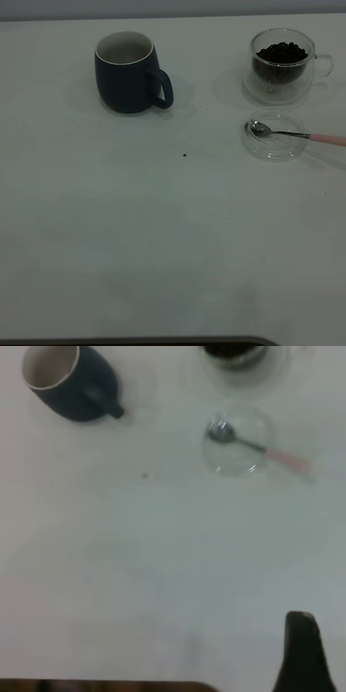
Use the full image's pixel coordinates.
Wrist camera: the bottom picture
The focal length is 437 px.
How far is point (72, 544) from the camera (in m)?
0.55
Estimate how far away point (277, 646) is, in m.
0.46
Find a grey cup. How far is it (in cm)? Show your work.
Location: (69, 382)
Opposite edges: (26, 384), (118, 384)
Apparent size = 118 - 26 = 92 px
True size ~ 10.8 cm
Distance from the camera = focal length * true size / apparent size = 437 * 10.8 / 92 = 51.3 cm
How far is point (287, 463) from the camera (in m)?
0.50
